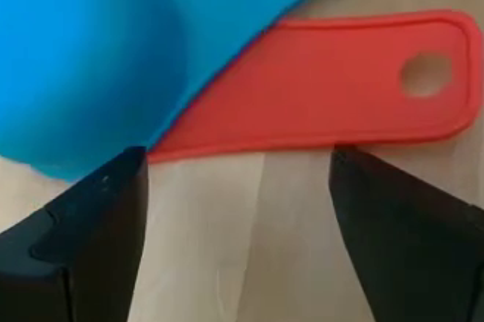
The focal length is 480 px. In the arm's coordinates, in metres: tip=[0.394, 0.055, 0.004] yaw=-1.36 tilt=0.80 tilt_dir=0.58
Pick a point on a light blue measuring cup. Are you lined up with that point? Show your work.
Light blue measuring cup: at (63, 50)
Going straight down, the gripper lands at: (256, 185)
Offset right in the picture ≈ -0.034 m
Offset up in the picture ≈ 0.027 m
Picture right, in the arm's axes = (cos(yaw), sin(yaw)) = (cos(-1.36), sin(-1.36)) = (0.209, -0.978)
Picture up, in the arm's axes = (-sin(yaw), cos(yaw)) = (0.978, 0.209)
Move = offset right · picture right + offset up · picture up = -0.034 · (0.209, -0.978) + 0.027 · (0.978, 0.209) = (0.019, 0.039) m
Goal = tip + move = (0.394, 0.055) + (0.019, 0.039) = (0.413, 0.094) m
Length of the move = √(0.019² + 0.039²) = 0.043 m
Lined up (within 0.02 m)? 0.043 ≥ 0.02, so no
